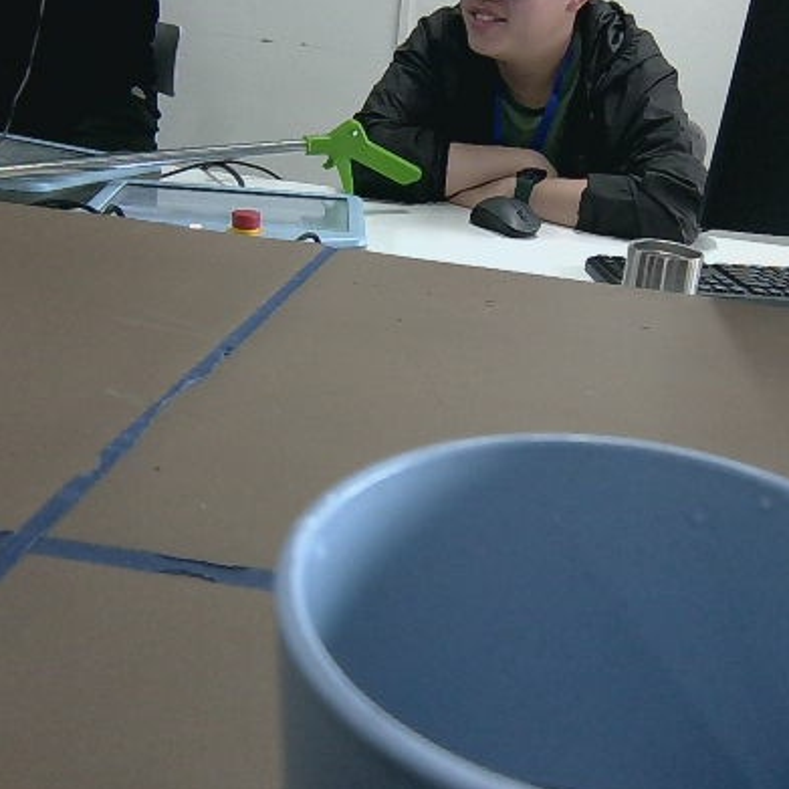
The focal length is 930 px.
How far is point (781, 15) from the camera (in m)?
0.68
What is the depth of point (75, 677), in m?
0.25
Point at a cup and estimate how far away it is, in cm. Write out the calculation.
Pixel: (658, 265)
Edges: (627, 261), (699, 270)
Apparent size = √((699 − 627)² + (270 − 261)²) = 73 px
Actual size ≈ 5.5 cm
Distance = focal length × actual size / apparent size = 930 × 5.5 / 73 = 70.1 cm
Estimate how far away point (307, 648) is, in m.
0.10
